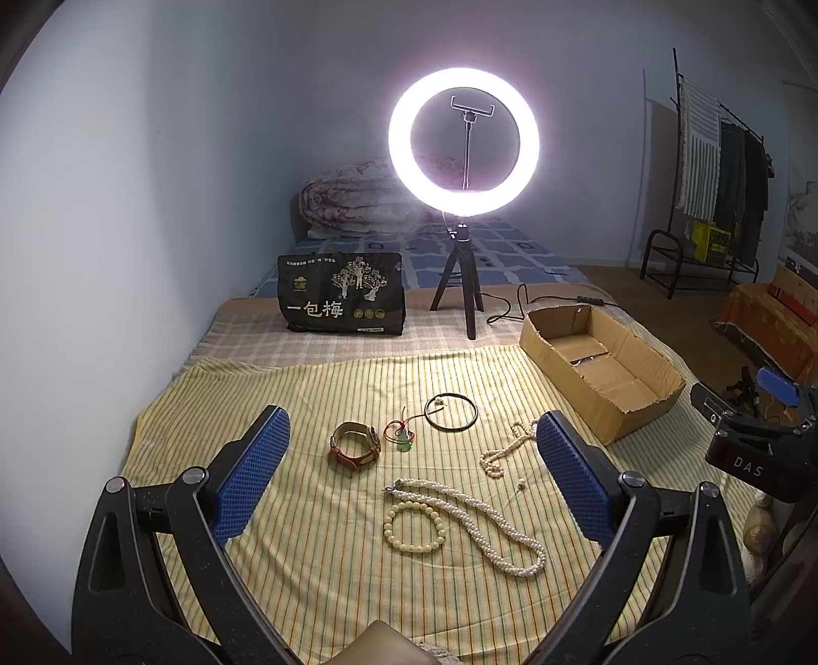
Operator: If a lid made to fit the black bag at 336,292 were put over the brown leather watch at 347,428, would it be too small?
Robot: no
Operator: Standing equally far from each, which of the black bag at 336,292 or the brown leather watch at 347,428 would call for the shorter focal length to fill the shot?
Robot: the black bag
